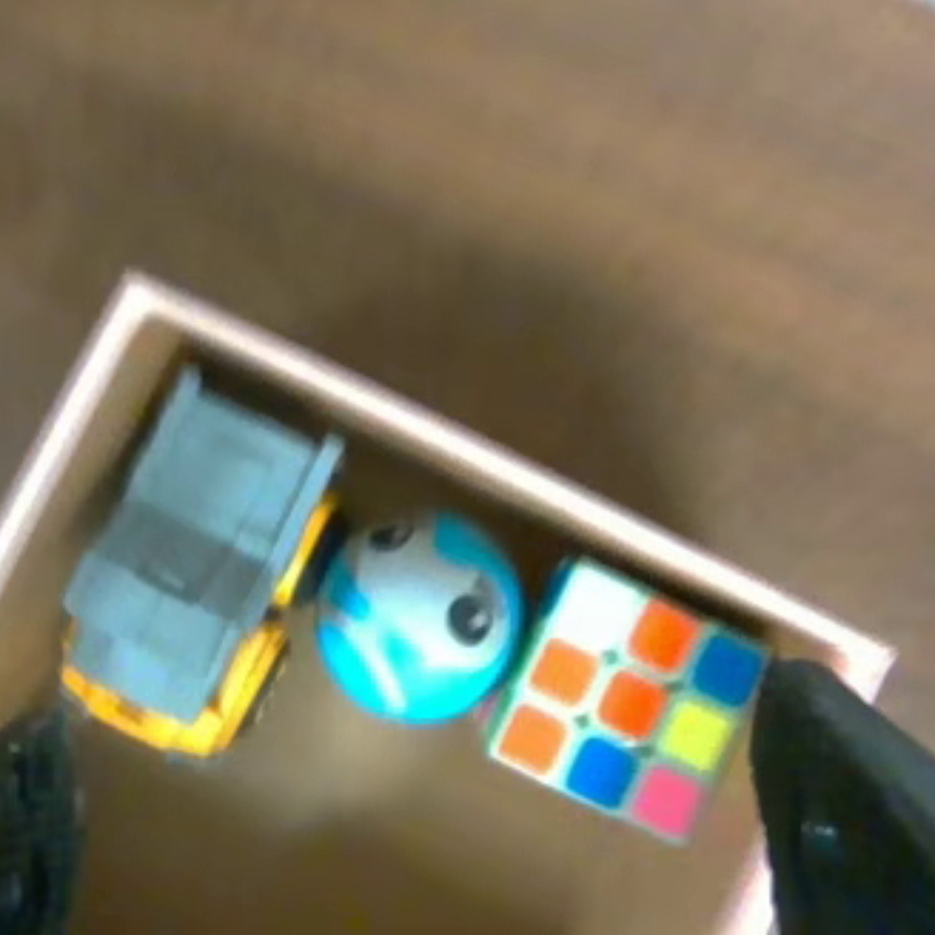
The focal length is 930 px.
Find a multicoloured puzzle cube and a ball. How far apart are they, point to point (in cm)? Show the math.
Multicoloured puzzle cube: pixel (634, 688), depth ≈ 24.1 cm
Ball: pixel (423, 588), depth ≈ 24.7 cm
Gap across the image ≈ 6.0 cm
Depth gap = 24.7 − 24.1 = 0.6 cm
Straight-line distance = √(gap across the image² + depth gap²) = √(6.0² + 0.6²) = 6.0 cm
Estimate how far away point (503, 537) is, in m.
0.30
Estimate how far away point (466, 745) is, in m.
0.30
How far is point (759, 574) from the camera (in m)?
0.30
